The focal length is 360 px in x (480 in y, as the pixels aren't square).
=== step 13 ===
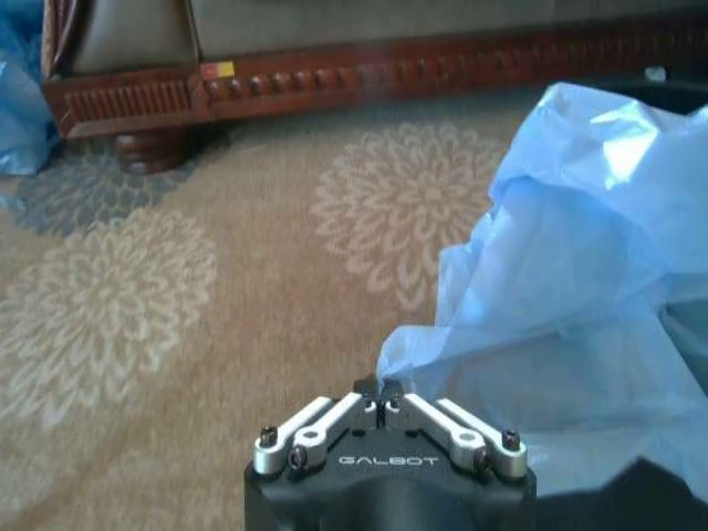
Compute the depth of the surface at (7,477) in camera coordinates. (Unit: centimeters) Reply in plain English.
Its depth is about 37.3 centimetres.
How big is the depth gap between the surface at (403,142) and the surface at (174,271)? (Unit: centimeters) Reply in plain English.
I'd say 22.2 centimetres.
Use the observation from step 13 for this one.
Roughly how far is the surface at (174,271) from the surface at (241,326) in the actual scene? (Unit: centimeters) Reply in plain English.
15.8 centimetres or so.
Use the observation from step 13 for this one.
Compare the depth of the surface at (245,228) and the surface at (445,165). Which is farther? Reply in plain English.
The surface at (445,165) is deeper.
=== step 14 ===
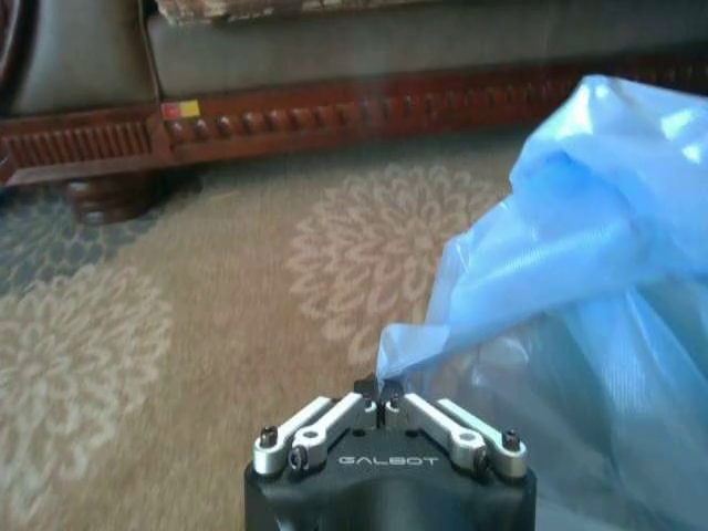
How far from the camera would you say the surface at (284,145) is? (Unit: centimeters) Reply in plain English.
Estimated at 64.2 centimetres.
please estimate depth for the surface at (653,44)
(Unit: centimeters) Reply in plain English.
69.2 centimetres, roughly.
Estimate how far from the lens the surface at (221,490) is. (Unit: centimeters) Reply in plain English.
That's 34.6 centimetres.
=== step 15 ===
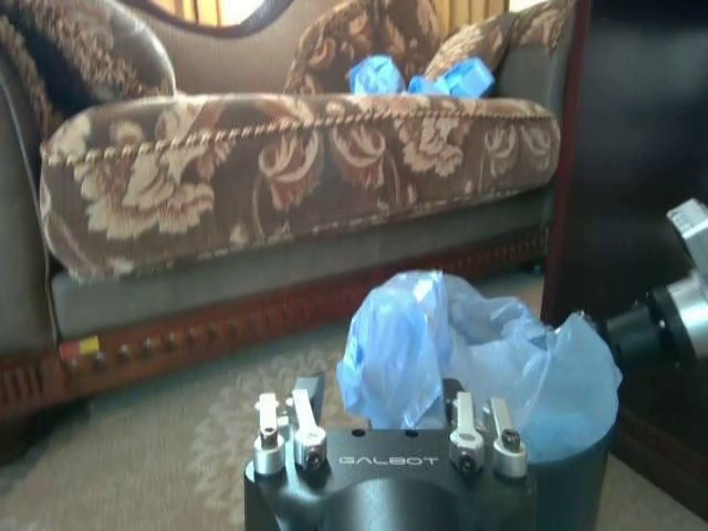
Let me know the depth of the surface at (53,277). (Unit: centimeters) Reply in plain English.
I'd say 61.8 centimetres.
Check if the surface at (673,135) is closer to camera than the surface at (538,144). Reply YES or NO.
YES
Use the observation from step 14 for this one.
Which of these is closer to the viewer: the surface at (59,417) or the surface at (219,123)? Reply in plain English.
It looks like the surface at (59,417) is nearer.
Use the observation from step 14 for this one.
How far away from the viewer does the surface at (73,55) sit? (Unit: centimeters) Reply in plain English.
Around 52.1 centimetres.
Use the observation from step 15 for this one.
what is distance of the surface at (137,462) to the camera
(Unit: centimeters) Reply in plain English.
About 64.3 centimetres from the camera.
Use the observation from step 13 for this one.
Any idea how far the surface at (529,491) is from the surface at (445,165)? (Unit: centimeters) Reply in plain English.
roughly 67.2 centimetres
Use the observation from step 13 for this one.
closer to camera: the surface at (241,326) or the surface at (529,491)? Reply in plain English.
The surface at (529,491).
